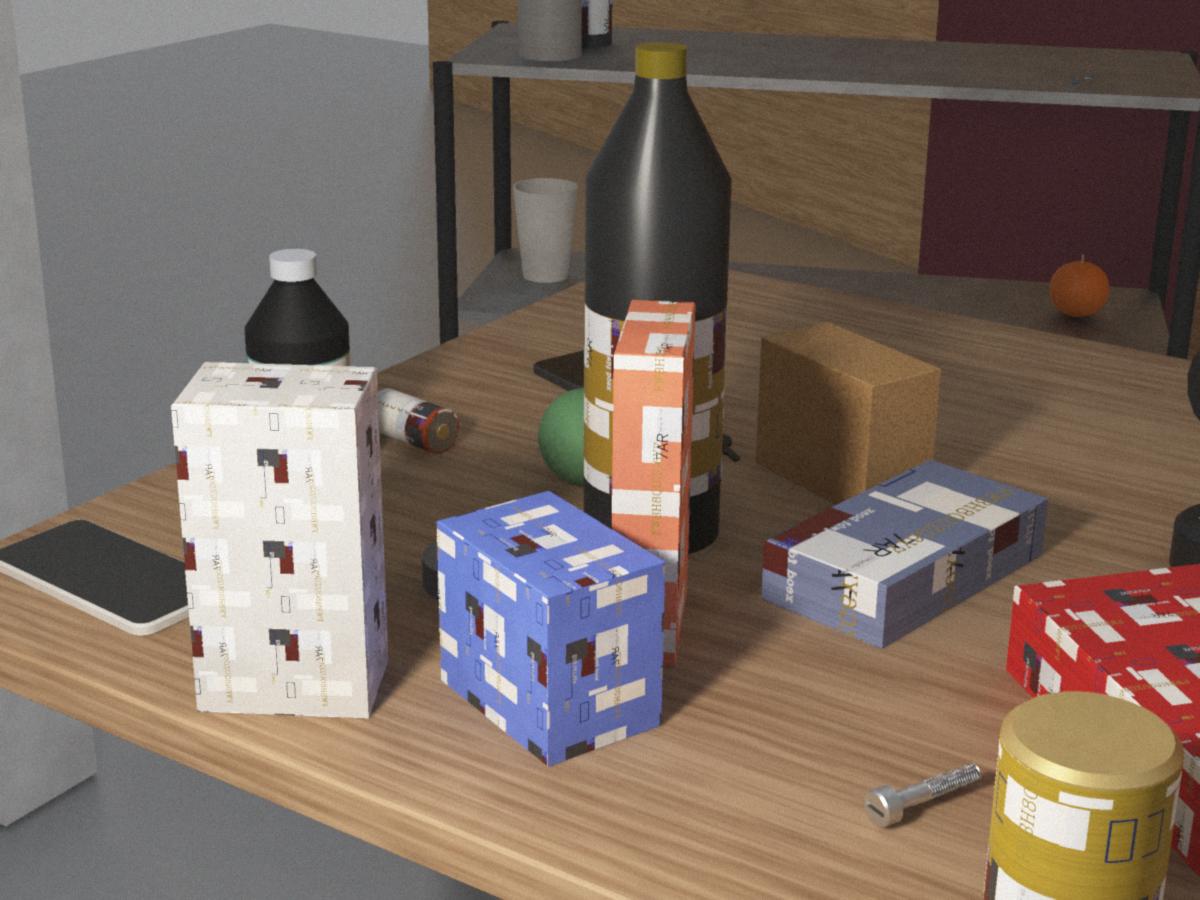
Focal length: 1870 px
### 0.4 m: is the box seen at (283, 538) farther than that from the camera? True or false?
true

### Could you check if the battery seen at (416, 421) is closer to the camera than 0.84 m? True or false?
false

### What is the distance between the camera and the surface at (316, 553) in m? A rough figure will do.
approximately 1.0 m

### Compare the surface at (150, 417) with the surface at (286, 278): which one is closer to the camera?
the surface at (286, 278)

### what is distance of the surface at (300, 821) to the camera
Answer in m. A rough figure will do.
approximately 2.2 m

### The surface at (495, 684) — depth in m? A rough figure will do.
approximately 1.0 m

